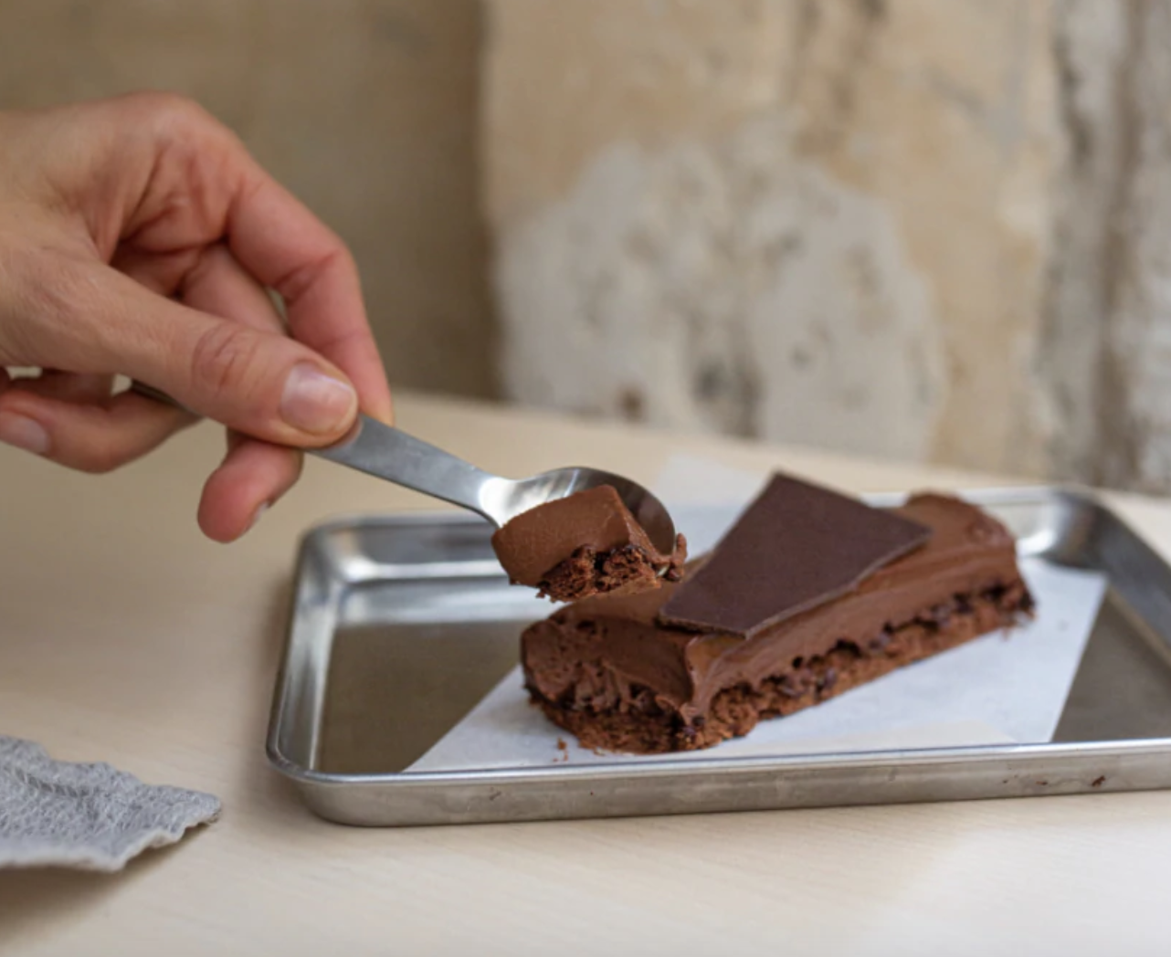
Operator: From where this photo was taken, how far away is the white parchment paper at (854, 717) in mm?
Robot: 465 millimetres
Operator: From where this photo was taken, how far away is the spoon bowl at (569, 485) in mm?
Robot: 471 millimetres
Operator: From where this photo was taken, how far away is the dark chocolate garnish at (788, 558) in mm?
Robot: 478 millimetres
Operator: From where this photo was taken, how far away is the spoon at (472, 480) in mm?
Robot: 463 millimetres
